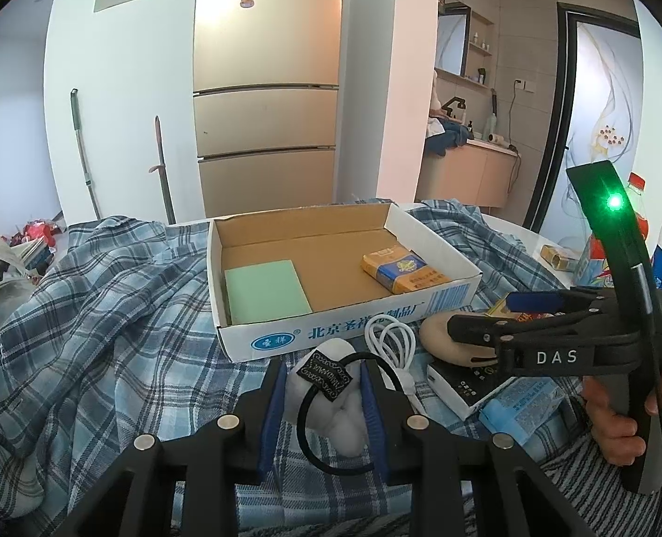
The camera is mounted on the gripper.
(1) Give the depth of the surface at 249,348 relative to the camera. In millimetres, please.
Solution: 194 millimetres.
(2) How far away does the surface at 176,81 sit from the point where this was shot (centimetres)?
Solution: 105.0 centimetres.
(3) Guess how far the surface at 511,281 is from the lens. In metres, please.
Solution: 0.304 metres.
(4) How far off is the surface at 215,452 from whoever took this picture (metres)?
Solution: 0.057 metres.
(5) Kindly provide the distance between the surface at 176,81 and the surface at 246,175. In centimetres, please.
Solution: 75.3 centimetres.
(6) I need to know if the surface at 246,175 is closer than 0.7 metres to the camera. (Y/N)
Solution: N.
